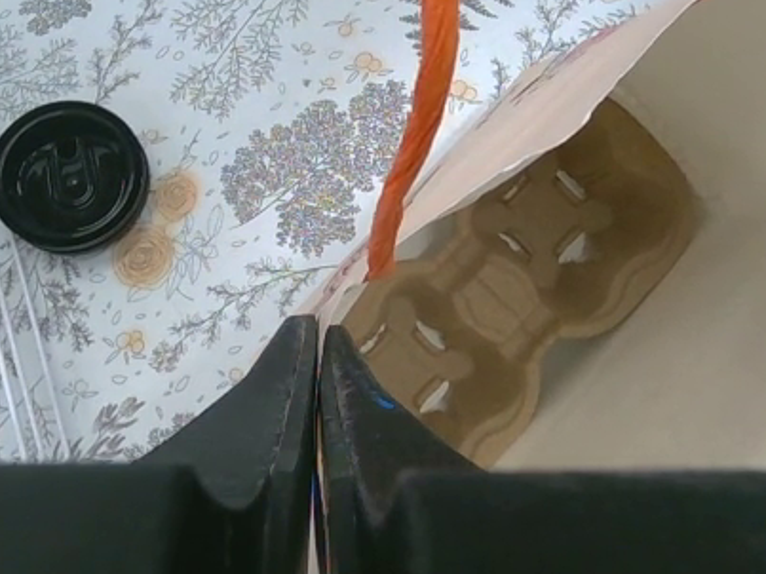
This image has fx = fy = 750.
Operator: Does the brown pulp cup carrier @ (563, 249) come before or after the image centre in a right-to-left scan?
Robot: Before
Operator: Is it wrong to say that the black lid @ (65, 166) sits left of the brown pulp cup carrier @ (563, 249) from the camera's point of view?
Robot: No
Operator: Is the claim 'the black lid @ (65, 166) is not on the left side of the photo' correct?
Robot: No
